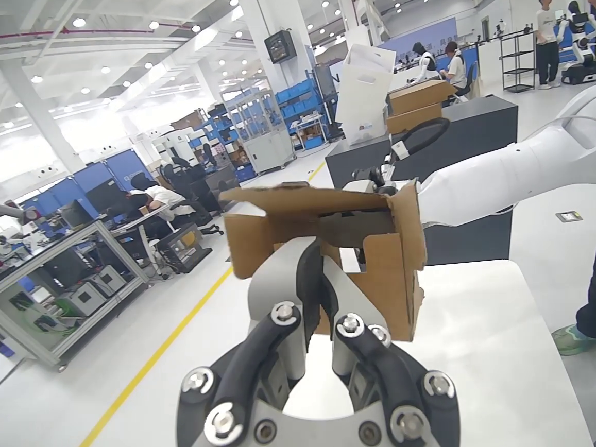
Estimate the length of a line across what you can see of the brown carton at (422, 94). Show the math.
Actual size ≈ 23.4 cm
Opposite edges: (390, 103), (453, 86)
Size in pixels = √((453 − 390)² + (103 − 86)²) = 65 px
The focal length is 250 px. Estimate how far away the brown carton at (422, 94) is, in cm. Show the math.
Depth = focal length × actual size ÷ size in pixels = 250 × 23.4 ÷ 65 = 90.0 cm
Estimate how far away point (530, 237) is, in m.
1.526
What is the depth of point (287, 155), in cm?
609.2
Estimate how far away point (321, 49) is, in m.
6.738
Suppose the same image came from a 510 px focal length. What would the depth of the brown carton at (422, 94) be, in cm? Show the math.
Depth = focal length × actual size ÷ size in pixels = 510 × 23.4 ÷ 65 = 183.6 cm
